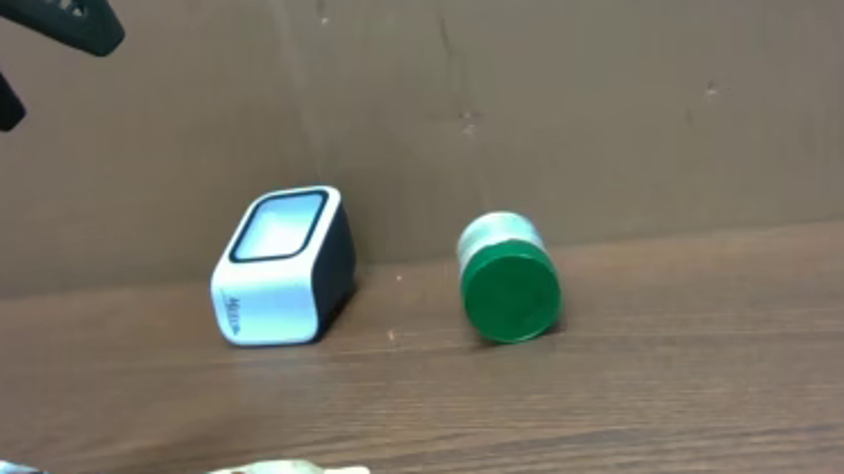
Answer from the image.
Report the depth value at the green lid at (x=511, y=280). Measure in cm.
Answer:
48.7 cm.
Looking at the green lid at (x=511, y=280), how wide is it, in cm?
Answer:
6.2 cm.
